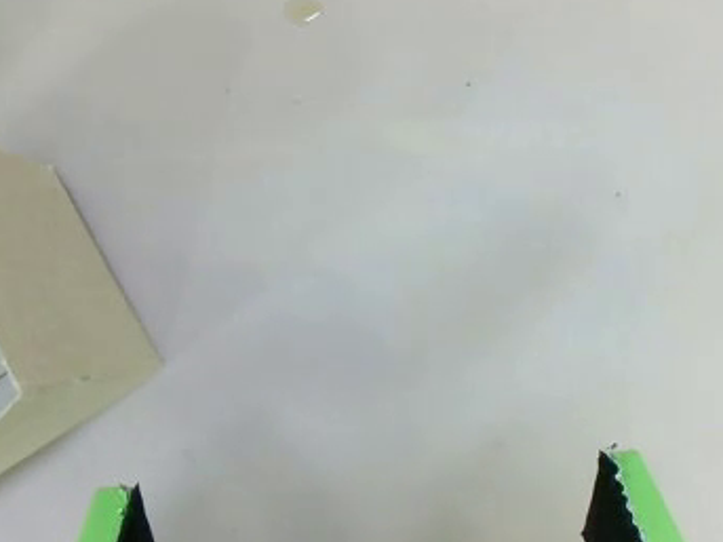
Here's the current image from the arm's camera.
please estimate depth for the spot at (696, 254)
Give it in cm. 23.2 centimetres
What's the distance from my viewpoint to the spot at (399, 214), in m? 0.243 metres
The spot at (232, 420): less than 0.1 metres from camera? Nope
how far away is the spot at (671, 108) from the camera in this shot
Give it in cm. 23.7 centimetres
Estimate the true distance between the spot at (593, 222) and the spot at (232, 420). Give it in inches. 5.2 inches
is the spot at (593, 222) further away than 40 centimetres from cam Nope
